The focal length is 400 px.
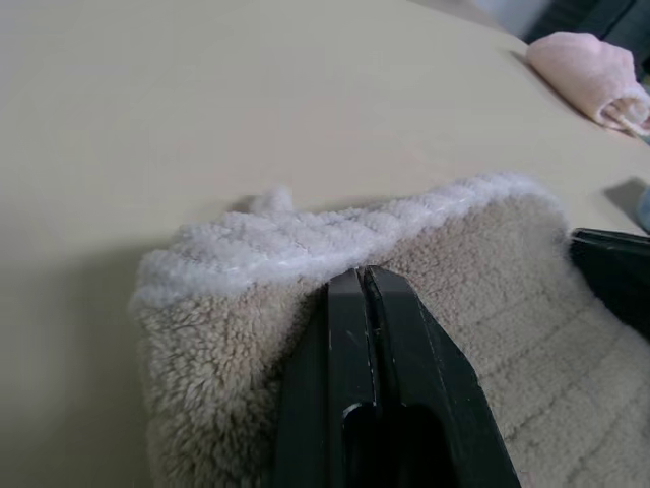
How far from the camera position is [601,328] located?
13.0 cm

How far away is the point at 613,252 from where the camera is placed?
0.135 metres

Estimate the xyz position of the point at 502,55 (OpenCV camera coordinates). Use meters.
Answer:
(0.208, -0.224, 0.468)

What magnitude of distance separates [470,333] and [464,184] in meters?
0.050

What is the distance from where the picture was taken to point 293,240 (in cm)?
8.7

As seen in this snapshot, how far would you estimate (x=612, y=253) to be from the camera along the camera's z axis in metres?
0.135

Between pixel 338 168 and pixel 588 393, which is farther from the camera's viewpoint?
pixel 338 168

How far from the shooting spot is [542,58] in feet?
1.529

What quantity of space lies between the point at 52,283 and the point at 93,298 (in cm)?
1.1

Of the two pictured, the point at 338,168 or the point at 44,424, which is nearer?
the point at 44,424

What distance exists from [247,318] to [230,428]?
1.9 cm

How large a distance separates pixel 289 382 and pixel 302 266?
2.9 centimetres

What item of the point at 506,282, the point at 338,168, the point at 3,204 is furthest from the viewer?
the point at 338,168

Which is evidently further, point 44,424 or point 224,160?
point 224,160

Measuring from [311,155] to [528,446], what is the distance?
0.115 m

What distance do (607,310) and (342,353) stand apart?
4.79 inches

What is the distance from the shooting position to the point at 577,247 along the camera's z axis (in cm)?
14.3

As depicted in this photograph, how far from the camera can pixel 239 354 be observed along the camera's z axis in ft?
0.231

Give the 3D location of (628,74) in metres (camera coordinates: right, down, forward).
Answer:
(0.335, -0.189, 0.437)

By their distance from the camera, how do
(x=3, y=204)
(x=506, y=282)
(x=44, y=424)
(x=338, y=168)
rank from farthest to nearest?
(x=338, y=168), (x=506, y=282), (x=3, y=204), (x=44, y=424)

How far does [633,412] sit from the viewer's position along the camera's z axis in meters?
0.112

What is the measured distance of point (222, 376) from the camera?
68 millimetres

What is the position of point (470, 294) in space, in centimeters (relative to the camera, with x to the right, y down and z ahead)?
(4.0, 1.3, 10.9)
